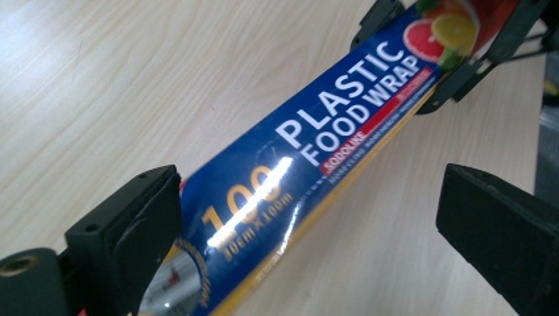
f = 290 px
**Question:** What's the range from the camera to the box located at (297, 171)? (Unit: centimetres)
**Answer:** From the viewpoint of this photo, the box located at (297, 171) is 12.2 cm away.

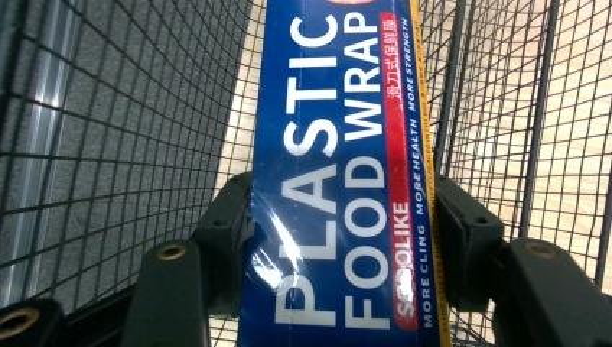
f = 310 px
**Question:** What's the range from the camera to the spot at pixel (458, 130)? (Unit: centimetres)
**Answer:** From the viewpoint of this photo, the spot at pixel (458, 130) is 30.3 cm away.

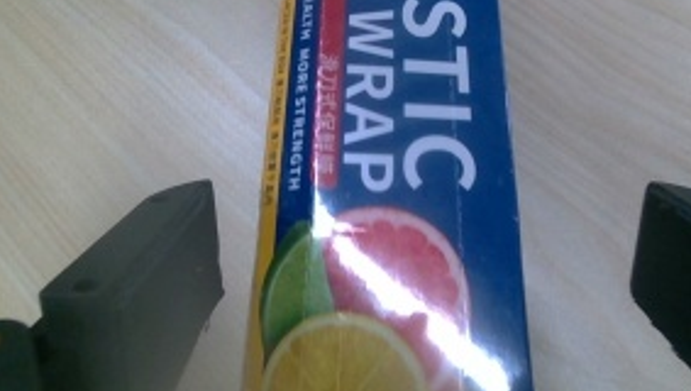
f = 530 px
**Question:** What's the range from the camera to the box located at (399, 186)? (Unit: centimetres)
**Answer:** From the viewpoint of this photo, the box located at (399, 186) is 10.3 cm away.

